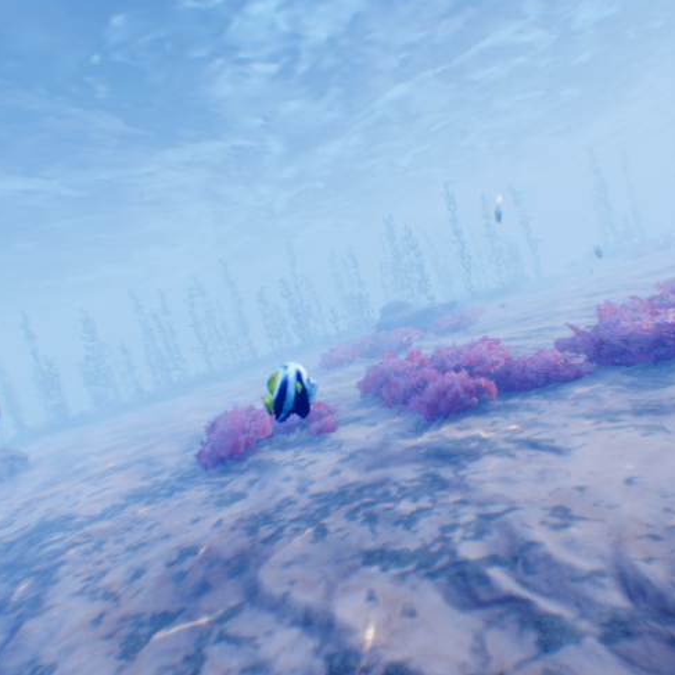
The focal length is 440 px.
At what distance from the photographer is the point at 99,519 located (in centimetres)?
669

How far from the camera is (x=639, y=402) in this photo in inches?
176

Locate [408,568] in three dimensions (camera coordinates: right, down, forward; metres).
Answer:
(0.51, 1.63, 3.06)

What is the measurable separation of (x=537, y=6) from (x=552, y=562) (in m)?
25.0

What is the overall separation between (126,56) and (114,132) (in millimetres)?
5471

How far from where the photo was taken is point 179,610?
362 centimetres

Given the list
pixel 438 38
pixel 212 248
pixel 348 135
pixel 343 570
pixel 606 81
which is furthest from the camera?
pixel 212 248

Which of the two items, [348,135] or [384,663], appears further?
[348,135]

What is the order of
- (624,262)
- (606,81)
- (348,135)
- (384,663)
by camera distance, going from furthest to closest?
(606,81) > (348,135) > (624,262) > (384,663)

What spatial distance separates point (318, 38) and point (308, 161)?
13.2 metres

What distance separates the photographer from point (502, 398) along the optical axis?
618 cm

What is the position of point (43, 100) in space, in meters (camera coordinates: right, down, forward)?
(-10.91, -8.87, 17.71)

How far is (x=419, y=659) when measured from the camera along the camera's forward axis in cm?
231

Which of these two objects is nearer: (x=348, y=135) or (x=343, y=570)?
(x=343, y=570)

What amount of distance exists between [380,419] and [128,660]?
15.1 ft

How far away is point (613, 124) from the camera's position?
145 ft

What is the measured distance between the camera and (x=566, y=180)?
72310mm

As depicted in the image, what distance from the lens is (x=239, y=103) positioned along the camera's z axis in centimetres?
2144

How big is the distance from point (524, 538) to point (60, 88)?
2108cm

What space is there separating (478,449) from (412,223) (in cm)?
7002

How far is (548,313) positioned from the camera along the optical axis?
44.0ft

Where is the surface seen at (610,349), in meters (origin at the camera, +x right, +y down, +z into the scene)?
(3.91, 0.18, 6.03)

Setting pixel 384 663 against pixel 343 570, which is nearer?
pixel 384 663
